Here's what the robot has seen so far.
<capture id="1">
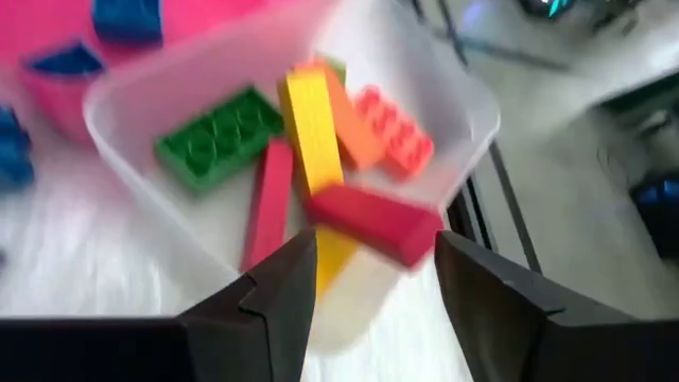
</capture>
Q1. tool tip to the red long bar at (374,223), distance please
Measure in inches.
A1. 2.0 inches

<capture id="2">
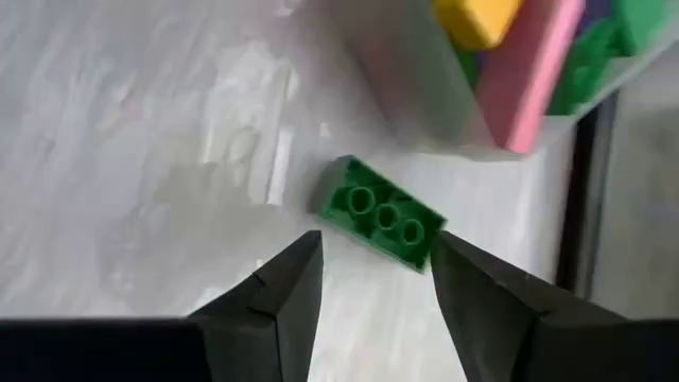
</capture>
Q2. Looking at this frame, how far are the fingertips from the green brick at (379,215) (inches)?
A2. 2.5 inches

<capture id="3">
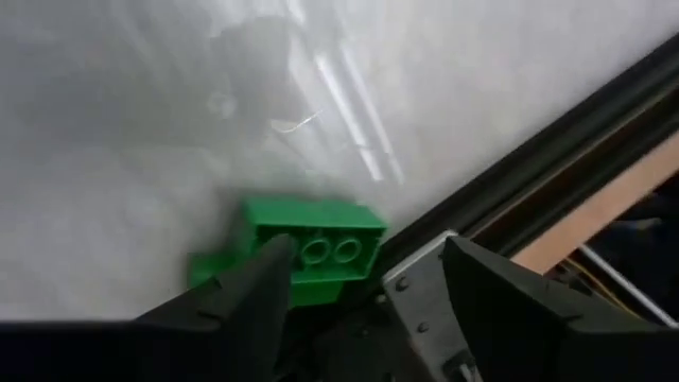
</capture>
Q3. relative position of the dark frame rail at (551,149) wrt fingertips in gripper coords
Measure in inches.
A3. 4.9 inches to the right, 0.2 inches up and 4.6 inches forward

